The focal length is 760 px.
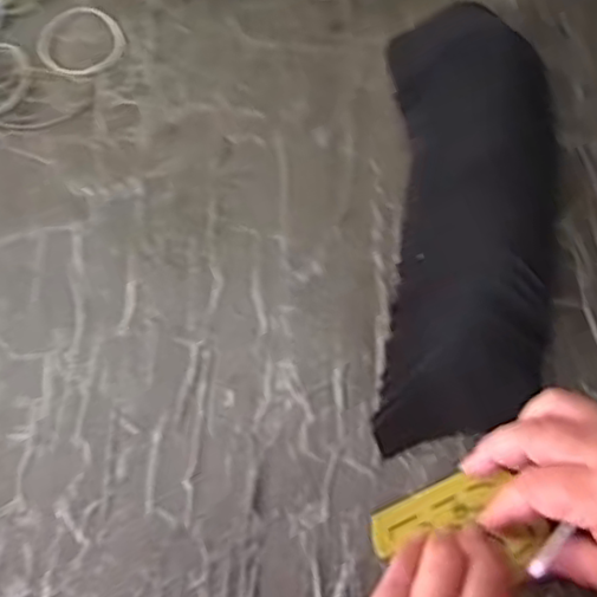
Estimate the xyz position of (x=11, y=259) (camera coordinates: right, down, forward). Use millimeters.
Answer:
(-168, -25, 473)

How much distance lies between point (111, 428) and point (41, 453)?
3.6 cm

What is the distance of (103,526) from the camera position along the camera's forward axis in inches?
16.57

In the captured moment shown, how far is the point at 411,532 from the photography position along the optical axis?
40.2cm

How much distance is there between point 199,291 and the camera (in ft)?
1.507

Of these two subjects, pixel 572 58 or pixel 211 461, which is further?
pixel 572 58

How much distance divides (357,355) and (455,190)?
110mm

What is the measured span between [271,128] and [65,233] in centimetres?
14.1

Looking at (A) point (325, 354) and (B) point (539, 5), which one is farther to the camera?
(B) point (539, 5)

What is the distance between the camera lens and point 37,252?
0.473 m

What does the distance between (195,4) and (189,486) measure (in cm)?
32.0

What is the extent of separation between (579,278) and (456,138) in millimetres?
112

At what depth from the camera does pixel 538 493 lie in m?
0.357

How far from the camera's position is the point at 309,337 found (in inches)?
17.56

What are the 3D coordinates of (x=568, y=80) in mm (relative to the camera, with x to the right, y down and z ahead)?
(184, -148, 490)

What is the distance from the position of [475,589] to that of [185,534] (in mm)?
151

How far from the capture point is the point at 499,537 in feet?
1.319

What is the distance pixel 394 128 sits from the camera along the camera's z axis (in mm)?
486

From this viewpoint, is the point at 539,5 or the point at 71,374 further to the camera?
the point at 539,5

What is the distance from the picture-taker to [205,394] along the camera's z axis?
0.440 metres

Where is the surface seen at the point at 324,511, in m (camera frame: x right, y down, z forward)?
(0.015, 0.108, 0.415)
